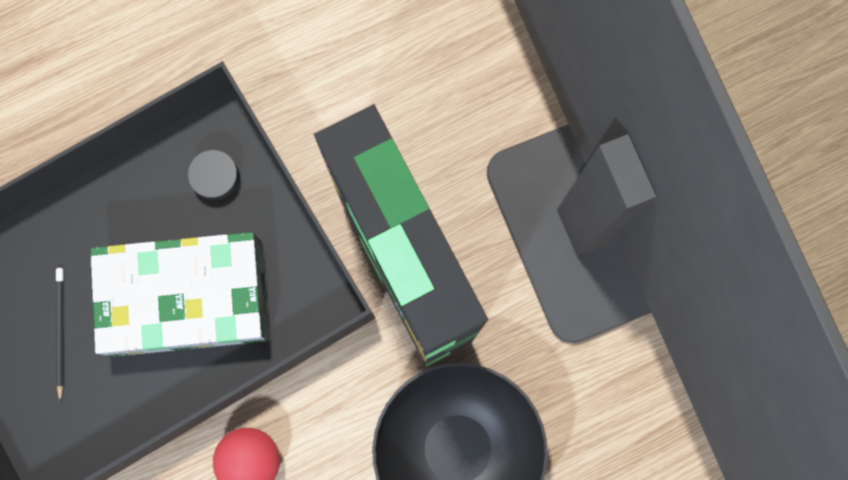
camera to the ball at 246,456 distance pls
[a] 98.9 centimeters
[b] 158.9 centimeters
[a] 98.9 centimeters
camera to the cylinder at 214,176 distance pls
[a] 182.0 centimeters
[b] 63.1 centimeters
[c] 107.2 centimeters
[c] 107.2 centimeters
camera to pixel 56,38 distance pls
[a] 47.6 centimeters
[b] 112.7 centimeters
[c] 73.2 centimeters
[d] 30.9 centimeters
[b] 112.7 centimeters
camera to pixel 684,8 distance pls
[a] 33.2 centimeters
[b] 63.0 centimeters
[b] 63.0 centimeters
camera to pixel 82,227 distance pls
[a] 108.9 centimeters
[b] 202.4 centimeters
[a] 108.9 centimeters
